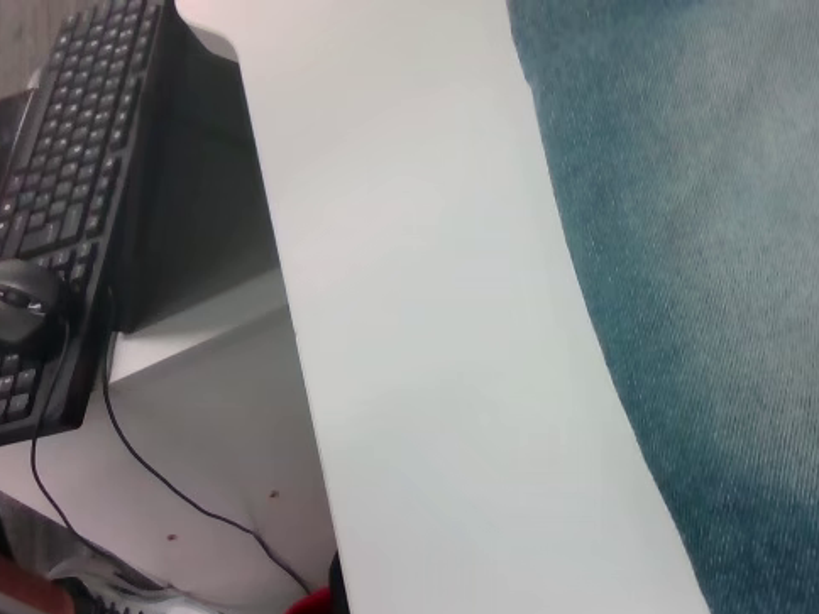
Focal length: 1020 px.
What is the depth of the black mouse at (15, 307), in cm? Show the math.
Real span ≈ 5.5 cm
Endpoints: (15, 259), (15, 345)
Apparent span = 345 - 259 = 86 px
Distance from the camera = focal length · real span / apparent span = 1020 · 5.5 / 86 = 65.2 cm
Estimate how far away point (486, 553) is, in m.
0.252
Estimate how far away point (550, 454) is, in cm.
25.9
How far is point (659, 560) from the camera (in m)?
0.232
